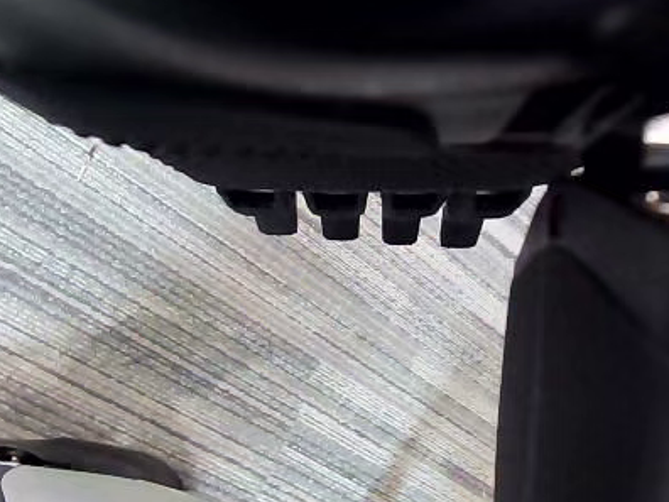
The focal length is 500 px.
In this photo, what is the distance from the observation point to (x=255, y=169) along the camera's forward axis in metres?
0.07

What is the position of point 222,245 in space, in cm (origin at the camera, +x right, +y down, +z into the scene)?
(-9.3, -0.3, 43.0)

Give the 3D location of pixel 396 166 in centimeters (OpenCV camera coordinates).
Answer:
(0.8, -1.1, 6.5)

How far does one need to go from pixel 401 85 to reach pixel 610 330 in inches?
1.22

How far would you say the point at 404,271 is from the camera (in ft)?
1.65

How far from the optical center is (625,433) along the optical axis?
0.04 m

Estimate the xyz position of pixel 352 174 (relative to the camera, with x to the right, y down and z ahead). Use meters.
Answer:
(0.003, -0.010, 0.070)

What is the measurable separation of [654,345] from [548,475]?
1.8 cm

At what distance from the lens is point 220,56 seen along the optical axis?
48 millimetres

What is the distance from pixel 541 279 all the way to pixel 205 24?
0.04m

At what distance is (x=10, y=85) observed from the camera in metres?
0.06

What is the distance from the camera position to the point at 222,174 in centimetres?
7.4

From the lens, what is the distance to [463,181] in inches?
2.63

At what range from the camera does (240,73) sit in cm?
4.9

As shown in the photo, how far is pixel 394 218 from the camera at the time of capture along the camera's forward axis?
10.5cm

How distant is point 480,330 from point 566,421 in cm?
50.5
